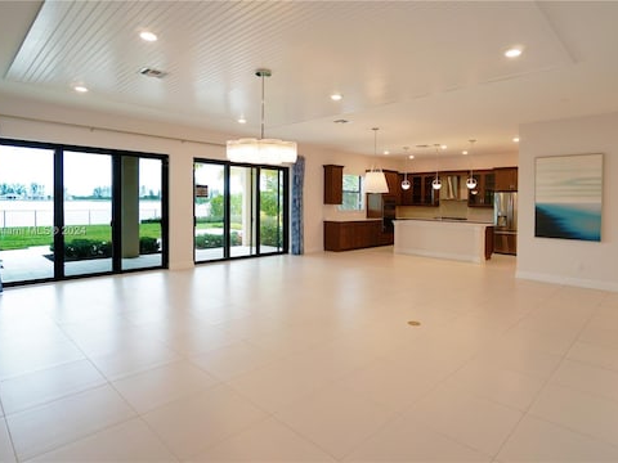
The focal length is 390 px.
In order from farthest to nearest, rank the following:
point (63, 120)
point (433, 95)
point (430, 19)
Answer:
point (63, 120) > point (433, 95) > point (430, 19)

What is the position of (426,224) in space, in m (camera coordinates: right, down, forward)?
(3.05, -0.19, 9.93)

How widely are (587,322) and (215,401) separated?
4173 millimetres

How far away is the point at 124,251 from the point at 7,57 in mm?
3894

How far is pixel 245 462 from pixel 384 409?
947mm

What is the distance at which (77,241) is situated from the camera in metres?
6.97

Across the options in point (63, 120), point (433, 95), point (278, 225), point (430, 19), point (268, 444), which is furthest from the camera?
point (278, 225)

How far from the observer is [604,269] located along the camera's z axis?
6.03 m

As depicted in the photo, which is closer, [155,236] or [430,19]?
[430,19]

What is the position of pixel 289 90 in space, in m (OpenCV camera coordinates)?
(-0.25, -1.84, 5.15)

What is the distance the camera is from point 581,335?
3.90 meters

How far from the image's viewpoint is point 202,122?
7522 mm

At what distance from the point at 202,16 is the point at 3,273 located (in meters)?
5.51

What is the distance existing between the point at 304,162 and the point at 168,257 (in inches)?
160

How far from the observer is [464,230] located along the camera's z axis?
9.12m

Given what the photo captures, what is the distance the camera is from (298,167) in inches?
386

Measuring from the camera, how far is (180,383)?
2982 millimetres

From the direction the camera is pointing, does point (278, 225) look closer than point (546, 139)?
No

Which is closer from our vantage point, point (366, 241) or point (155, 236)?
point (155, 236)

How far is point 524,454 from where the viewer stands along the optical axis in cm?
207

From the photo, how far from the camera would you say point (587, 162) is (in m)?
6.06

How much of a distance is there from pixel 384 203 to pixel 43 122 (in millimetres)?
8927

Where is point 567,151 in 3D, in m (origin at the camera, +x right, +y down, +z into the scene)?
(4.33, -1.35, 6.31)
